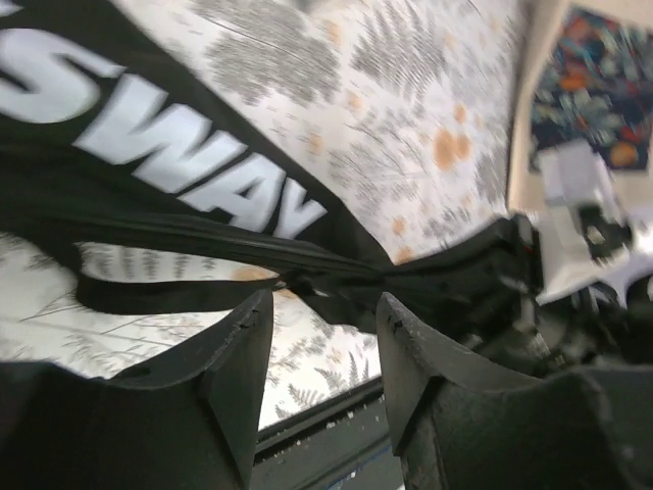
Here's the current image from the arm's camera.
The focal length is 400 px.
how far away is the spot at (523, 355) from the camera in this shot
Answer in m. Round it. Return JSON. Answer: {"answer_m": 0.24}
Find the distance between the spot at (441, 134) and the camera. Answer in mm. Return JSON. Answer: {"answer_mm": 452}
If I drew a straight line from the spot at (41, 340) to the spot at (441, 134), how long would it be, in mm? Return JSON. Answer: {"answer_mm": 413}
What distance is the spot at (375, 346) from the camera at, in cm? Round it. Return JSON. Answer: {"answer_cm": 40}
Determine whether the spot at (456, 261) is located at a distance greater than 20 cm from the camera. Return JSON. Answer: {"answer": true}
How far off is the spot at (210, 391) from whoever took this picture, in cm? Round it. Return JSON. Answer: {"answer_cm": 7}
